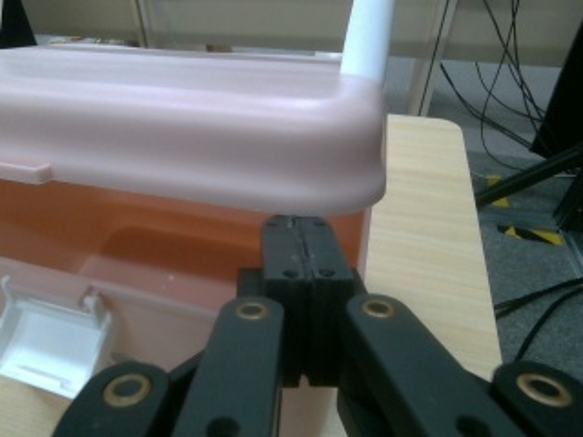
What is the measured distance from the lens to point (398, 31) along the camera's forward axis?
1432 millimetres

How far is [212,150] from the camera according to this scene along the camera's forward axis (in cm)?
8.6

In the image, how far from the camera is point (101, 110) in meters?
0.089

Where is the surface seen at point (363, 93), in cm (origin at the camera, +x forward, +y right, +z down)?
(10.1, 1.8, -3.1)

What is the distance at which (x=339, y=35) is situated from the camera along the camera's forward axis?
4.788 feet

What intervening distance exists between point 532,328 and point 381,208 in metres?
0.822

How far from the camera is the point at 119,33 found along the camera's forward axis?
1.601 metres

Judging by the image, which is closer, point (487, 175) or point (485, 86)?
point (487, 175)

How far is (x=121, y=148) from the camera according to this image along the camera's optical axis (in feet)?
0.300

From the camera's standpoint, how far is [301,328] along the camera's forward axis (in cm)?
7.9

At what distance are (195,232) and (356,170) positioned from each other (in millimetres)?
263

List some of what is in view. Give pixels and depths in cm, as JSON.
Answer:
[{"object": "white latch", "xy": [48, 335], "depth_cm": 14.3}, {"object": "lid", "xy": [124, 117], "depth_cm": 8.8}]

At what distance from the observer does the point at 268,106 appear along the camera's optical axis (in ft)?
0.277

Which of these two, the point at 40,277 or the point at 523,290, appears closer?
the point at 40,277

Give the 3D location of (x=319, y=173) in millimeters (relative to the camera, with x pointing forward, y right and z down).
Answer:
(85, 6, -9)

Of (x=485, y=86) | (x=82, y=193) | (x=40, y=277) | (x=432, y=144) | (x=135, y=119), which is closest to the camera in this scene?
(x=135, y=119)

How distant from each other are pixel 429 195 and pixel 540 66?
126.6cm

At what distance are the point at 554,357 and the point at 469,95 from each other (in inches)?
50.62
